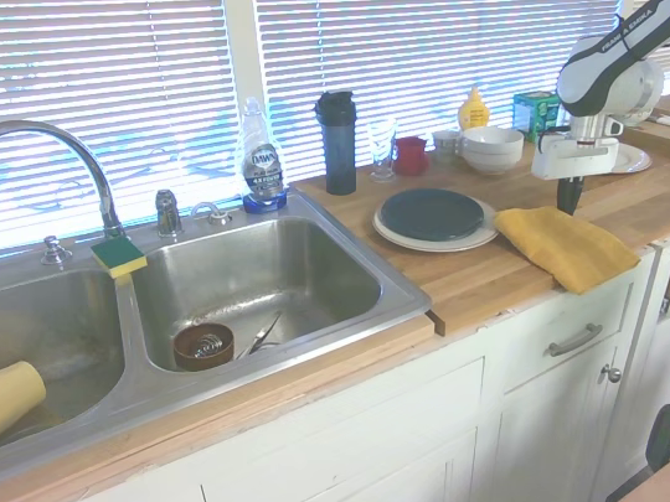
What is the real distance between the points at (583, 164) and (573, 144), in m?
0.054
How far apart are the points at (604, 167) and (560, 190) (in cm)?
9.9
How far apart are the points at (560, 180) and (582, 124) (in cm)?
11.9
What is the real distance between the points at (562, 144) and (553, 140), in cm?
2.2
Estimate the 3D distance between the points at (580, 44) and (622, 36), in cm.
17.2
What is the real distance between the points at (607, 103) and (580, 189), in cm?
23.4
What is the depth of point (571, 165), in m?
0.921
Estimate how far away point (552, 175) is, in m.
0.906
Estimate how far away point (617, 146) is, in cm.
95.8
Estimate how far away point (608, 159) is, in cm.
96.5
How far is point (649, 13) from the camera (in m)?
0.669
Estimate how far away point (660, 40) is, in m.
0.668
